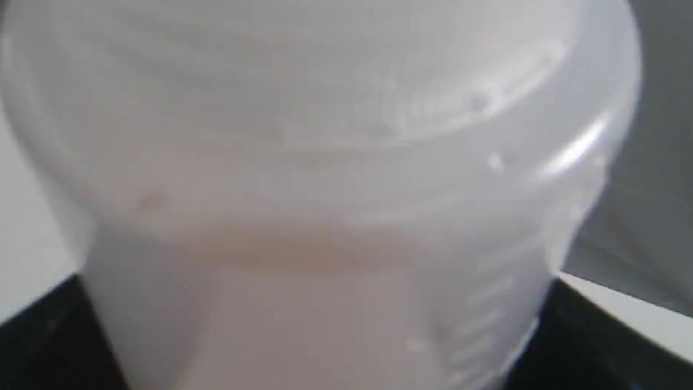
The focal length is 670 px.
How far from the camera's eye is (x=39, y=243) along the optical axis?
54.9cm

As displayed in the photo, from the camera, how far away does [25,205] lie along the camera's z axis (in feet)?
1.909

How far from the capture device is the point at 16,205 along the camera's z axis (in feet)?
1.914

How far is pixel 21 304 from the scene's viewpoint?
0.501 metres
